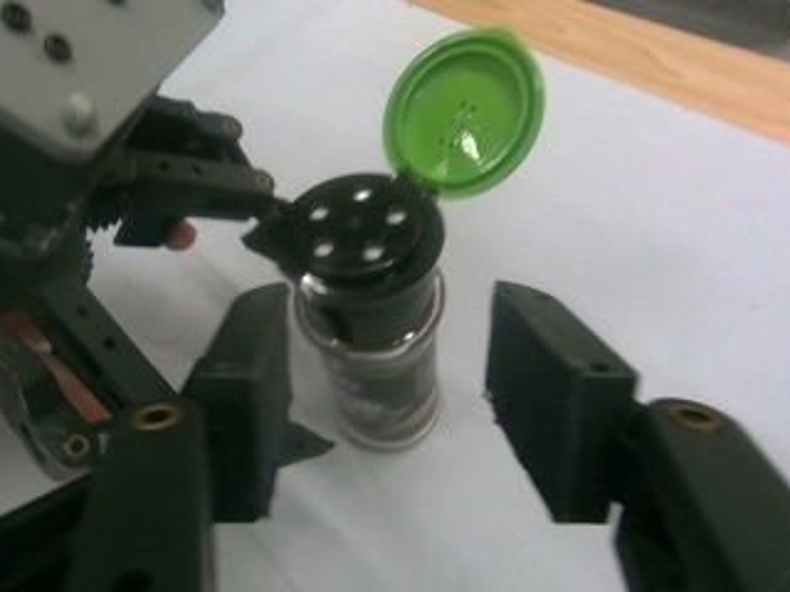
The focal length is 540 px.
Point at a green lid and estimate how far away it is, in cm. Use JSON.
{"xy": [465, 107], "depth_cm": 13.5}
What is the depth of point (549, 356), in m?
0.077
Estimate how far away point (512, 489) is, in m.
0.189
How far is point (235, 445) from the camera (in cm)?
7.3
